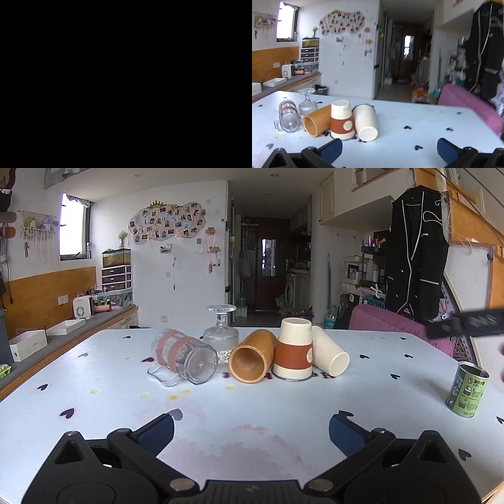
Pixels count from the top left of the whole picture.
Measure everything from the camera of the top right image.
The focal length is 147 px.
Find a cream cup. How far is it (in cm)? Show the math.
Location: (366, 122)
Edges: (354, 125), (376, 120)
Span in pixels = √((376 - 354)² + (125 - 120)²) = 23 px
Actual span ≈ 6.6 cm
Depth = focal length · actual span / span in pixels = 147 · 6.6 / 23 = 42.2 cm
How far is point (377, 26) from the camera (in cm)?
235.9
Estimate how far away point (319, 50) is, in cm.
250.2
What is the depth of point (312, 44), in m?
2.321
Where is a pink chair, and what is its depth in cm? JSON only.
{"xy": [472, 108], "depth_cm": 74.5}
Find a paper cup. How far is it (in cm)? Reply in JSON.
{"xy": [342, 120], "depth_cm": 38.9}
